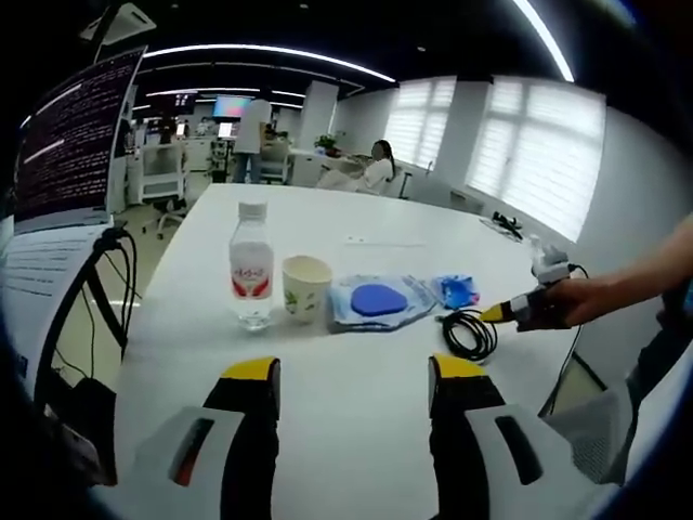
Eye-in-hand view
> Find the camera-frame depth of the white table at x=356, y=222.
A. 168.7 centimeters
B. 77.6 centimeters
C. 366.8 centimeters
B
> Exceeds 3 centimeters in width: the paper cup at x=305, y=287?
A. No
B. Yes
B
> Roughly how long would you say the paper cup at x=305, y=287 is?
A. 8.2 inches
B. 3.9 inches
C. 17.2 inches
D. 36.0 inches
B
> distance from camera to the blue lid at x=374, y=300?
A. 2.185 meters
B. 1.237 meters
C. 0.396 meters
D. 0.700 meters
C
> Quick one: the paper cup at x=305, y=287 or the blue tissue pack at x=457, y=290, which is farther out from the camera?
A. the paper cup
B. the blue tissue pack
B
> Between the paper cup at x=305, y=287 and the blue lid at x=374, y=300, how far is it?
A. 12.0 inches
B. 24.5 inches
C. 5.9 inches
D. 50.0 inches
C
